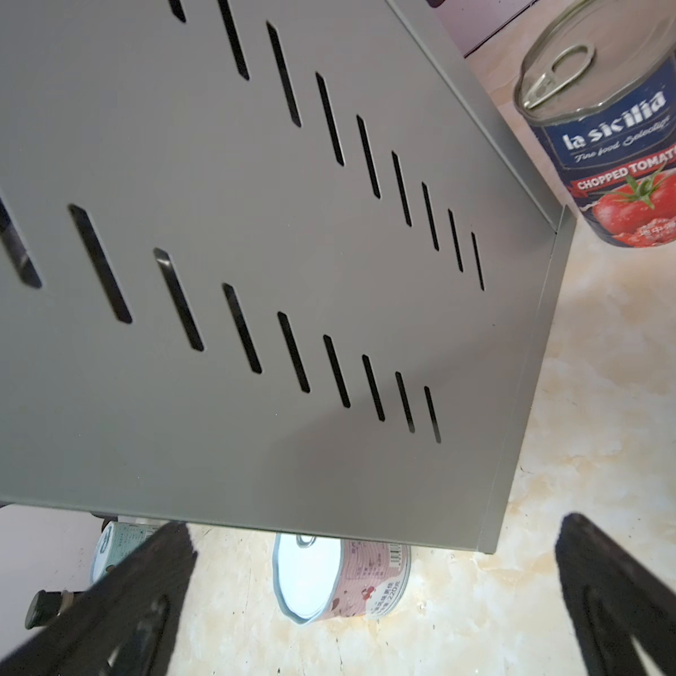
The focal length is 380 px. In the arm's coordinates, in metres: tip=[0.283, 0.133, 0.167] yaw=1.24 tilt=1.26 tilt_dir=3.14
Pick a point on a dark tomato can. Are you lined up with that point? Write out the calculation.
Dark tomato can: at (619, 97)
Going straight down, the gripper lands at: (595, 579)
Gap right in the picture ≈ 0.098 m
Gap up in the picture ≈ 0.140 m
Picture right, in the arm's axes = (cos(yaw), sin(yaw)) = (cos(1.24), sin(1.24)) = (0.325, 0.946)
Picture up, in the arm's axes = (-sin(yaw), cos(yaw)) = (-0.946, 0.325)
Move = gap right * picture right + gap up * picture up = 0.098 * (0.325, 0.946) + 0.140 * (-0.946, 0.325) = (-0.101, 0.138) m
Target = tip + move = (0.283, 0.133) + (-0.101, 0.138) = (0.182, 0.271) m
Length of the move = sqrt((-0.101)^2 + 0.138^2) = 0.171 m
Lined up (within 0.02 m)? 0.171 >= 0.02, so no
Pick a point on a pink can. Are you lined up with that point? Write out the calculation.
Pink can: at (333, 578)
Going straight down, the gripper lands at: (595, 579)
Gap right in the picture ≈ -0.123 m
Gap up in the picture ≈ 0.005 m
Picture right, in the arm's axes = (cos(yaw), sin(yaw)) = (cos(1.24), sin(1.24)) = (0.325, 0.946)
Picture up, in the arm's axes = (-sin(yaw), cos(yaw)) = (-0.946, 0.325)
Move = gap right * picture right + gap up * picture up = -0.123 * (0.325, 0.946) + 0.005 * (-0.946, 0.325) = (-0.045, -0.115) m
Target = tip + move = (0.283, 0.133) + (-0.045, -0.115) = (0.238, 0.018) m
Length of the move = sqrt((-0.045)^2 + (-0.115)^2) = 0.123 m
Lined up (within 0.02 m)? 0.123 >= 0.02, so no
